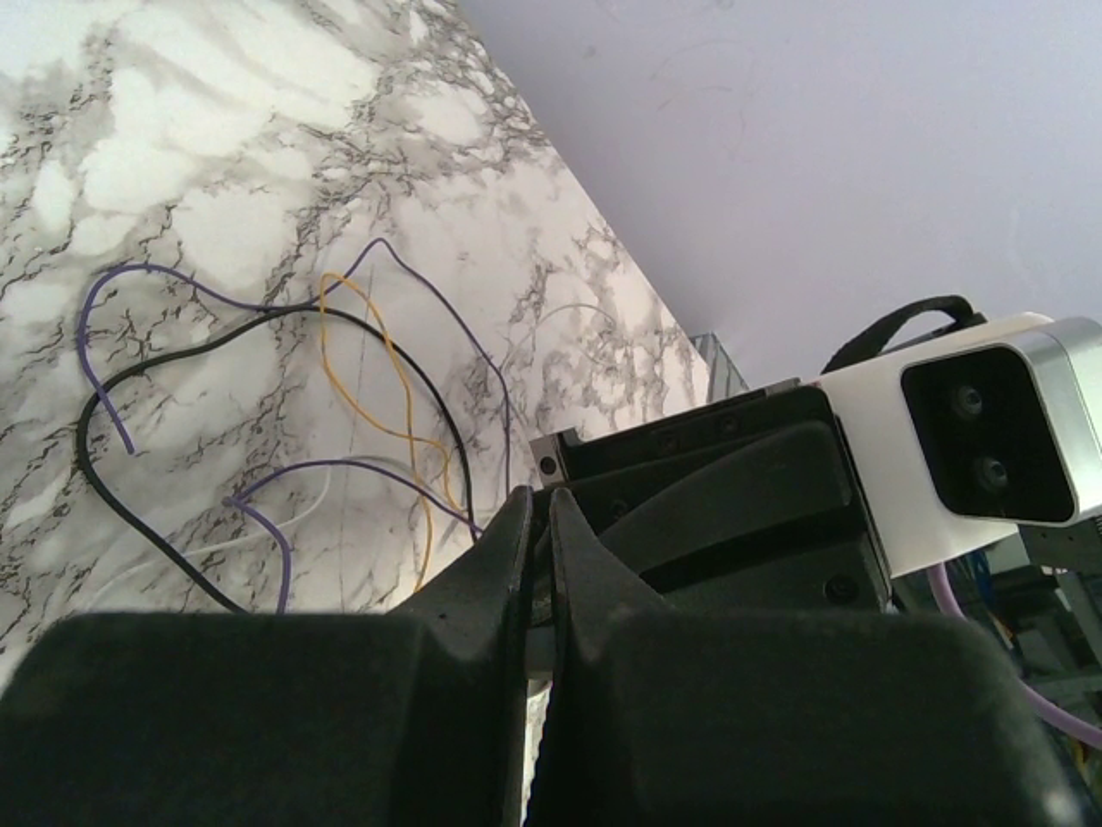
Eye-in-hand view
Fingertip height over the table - 13 cm
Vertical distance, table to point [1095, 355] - 24 cm
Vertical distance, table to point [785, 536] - 16 cm
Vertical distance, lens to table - 22 cm
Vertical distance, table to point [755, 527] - 16 cm
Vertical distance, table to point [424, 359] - 0 cm
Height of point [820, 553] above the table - 17 cm
